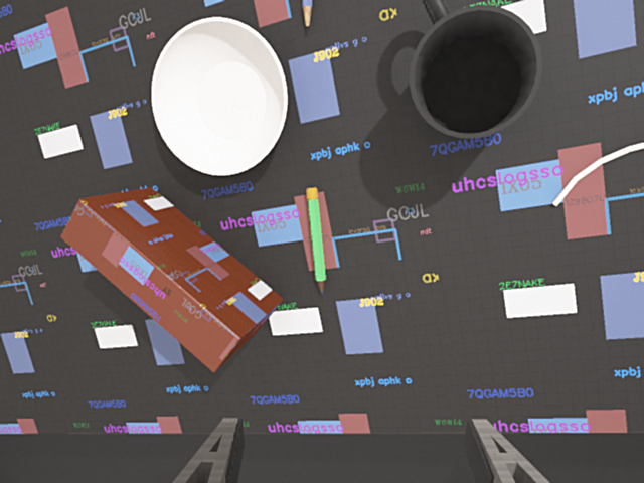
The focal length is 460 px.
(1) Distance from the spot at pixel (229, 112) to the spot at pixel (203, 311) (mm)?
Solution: ~179 millimeters
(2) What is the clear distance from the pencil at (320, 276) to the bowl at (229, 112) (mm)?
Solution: ~47 millimeters
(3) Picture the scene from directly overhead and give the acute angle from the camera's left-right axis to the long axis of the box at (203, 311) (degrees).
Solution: ~37 deg
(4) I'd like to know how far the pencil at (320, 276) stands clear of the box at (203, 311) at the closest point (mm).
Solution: ~41 millimeters
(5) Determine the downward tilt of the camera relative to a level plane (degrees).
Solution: ~69 deg
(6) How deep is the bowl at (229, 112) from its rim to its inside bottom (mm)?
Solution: ~27 millimeters
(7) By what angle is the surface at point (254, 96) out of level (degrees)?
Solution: ~0 deg
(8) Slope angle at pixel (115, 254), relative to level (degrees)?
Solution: ~0 deg
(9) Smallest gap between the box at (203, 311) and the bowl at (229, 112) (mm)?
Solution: ~58 millimeters
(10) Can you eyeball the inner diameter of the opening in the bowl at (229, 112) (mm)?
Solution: ~121 millimeters
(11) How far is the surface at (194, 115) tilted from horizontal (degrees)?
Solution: ~31 deg
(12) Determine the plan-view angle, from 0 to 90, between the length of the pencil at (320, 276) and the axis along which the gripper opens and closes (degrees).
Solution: ~84 deg
